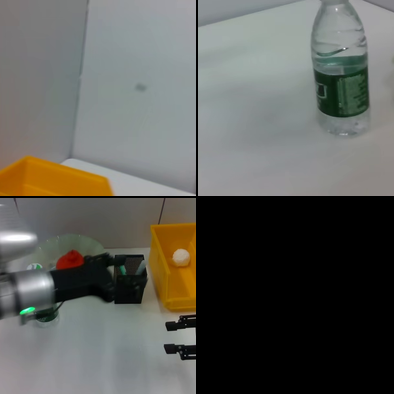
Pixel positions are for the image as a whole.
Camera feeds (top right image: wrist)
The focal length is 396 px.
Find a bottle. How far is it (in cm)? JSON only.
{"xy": [341, 71], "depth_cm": 42.0}
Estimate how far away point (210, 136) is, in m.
0.50
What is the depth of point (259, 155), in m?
0.45
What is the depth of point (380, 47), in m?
0.65
